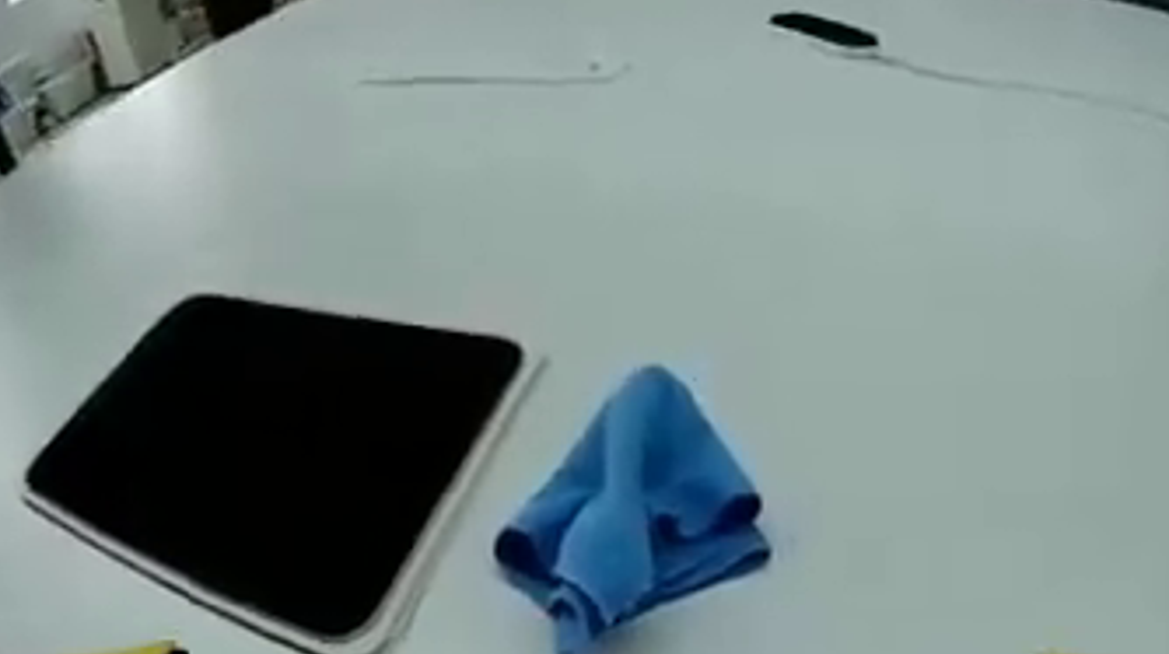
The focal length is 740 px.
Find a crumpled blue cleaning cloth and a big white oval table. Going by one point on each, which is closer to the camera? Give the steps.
Crumpled blue cleaning cloth: at (631, 508), depth ≈ 22.8 cm
Big white oval table: at (1086, 361), depth ≈ 27.2 cm
Compare the depths: 22.8 < 27.2
Closer to the camera: crumpled blue cleaning cloth
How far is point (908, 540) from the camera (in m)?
0.23
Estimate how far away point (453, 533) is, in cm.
25.2
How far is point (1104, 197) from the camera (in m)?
0.38
